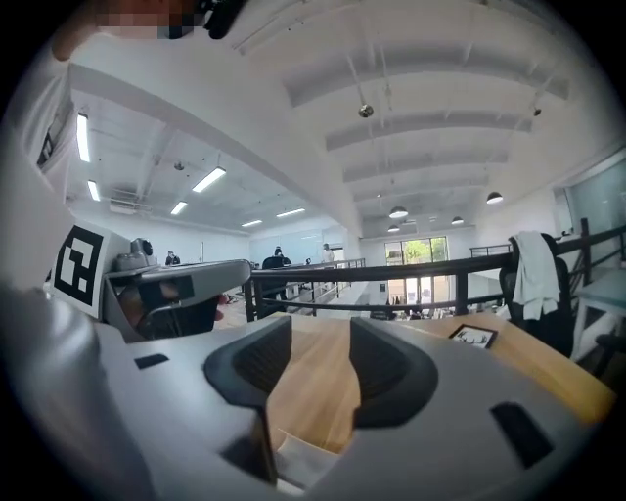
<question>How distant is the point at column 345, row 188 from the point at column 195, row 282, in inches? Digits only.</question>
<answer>187.5</answer>
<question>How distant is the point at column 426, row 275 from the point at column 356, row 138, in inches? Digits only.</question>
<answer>123.8</answer>
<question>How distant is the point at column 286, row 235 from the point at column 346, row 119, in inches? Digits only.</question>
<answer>167.1</answer>
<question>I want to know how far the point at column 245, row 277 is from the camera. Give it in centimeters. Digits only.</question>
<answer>14.8</answer>
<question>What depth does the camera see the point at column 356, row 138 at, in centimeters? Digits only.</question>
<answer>263.0</answer>
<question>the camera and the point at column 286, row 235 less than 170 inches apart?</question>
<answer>Nope.</answer>
